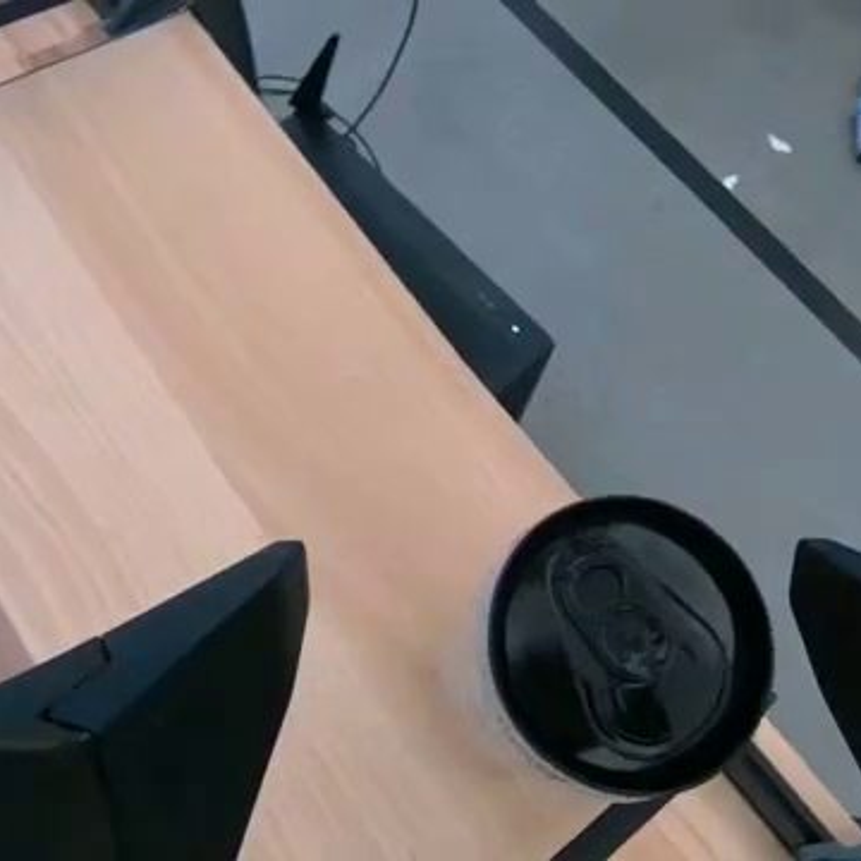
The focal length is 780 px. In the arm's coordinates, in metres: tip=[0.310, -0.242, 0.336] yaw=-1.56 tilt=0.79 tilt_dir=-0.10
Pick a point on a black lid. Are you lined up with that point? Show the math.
Black lid: pixel (627, 625)
Going straight down, the gripper lands at: (516, 622)
Offset right in the image ≈ 0.022 m
Offset up in the image ≈ 0.000 m
Image right, in the arm's axes = (cos(yaw), sin(yaw)) = (cos(-1.56), sin(-1.56)) = (0.011, -1.000)
Image up, in the arm's axes = (-sin(yaw), cos(yaw)) = (1.000, 0.011)
Move = offset right · image right + offset up · image up = 0.022 · (0.011, -1.000) + 0.000 · (1.000, 0.011) = (0.000, -0.022) m
Goal = tip + move = (0.310, -0.242) + (0.000, -0.022) = (0.310, -0.264) m
Length of the move = √(0.000² + (-0.022)²) = 0.022 m
Lined up (within 0.02 m)? 0.022 ≥ 0.02, so no
